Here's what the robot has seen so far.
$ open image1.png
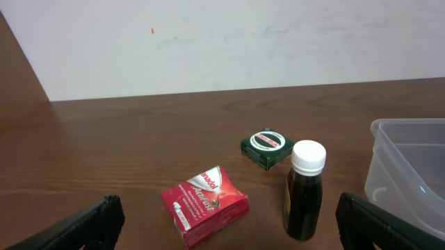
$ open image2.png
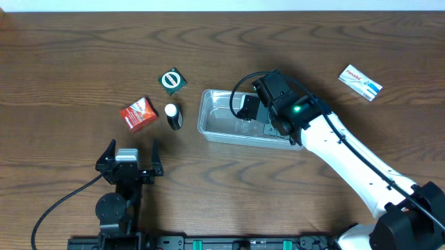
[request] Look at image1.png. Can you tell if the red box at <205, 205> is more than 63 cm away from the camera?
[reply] no
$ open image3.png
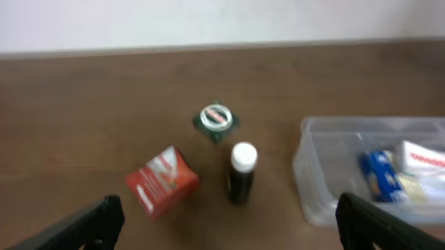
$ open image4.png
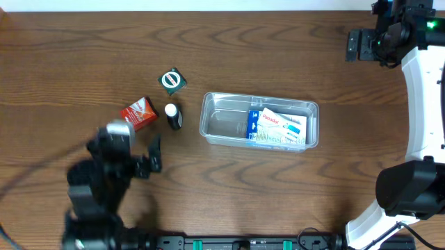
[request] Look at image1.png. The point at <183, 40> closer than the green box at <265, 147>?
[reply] no
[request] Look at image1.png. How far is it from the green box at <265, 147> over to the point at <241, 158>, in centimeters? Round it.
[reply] They're about 5 cm apart.
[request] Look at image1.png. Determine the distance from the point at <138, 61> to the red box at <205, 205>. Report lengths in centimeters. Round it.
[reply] Somewhere around 48 cm.
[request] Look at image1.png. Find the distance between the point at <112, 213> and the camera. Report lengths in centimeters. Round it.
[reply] 9 cm or so.
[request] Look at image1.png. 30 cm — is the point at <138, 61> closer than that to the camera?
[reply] no
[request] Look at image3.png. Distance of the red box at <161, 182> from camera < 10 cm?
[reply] no
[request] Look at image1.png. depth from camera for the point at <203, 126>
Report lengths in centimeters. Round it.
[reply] The camera is 48 cm from the point at <203, 126>.
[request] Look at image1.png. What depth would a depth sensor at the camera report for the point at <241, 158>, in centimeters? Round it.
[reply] Its depth is about 38 cm.
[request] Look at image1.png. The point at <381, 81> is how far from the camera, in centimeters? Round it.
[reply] Approximately 59 cm.
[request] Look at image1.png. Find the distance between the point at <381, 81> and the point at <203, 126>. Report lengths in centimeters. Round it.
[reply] About 49 cm, straight-line.
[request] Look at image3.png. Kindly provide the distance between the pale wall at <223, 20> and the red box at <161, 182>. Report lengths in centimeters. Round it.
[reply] roughly 43 cm
